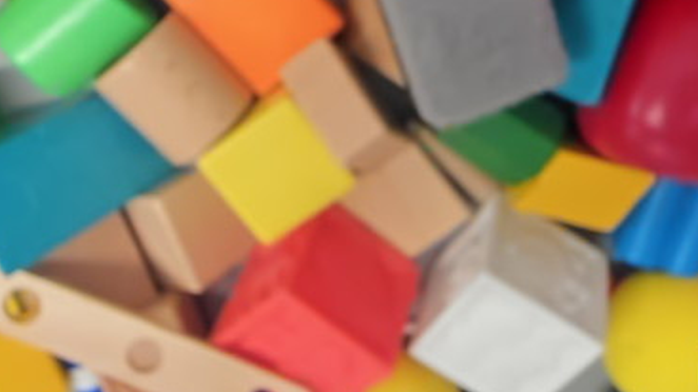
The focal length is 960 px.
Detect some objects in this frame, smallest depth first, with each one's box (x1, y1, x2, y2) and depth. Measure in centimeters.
- orange rectangular block: [281, 40, 403, 171], 35.1 cm
- orange rectangular block: [97, 13, 253, 166], 35.5 cm
- orange rectangular block: [340, 141, 470, 257], 38.6 cm
- orange rectangular block: [126, 171, 255, 293], 39.0 cm
- orange rectangular block: [32, 211, 158, 310], 39.0 cm

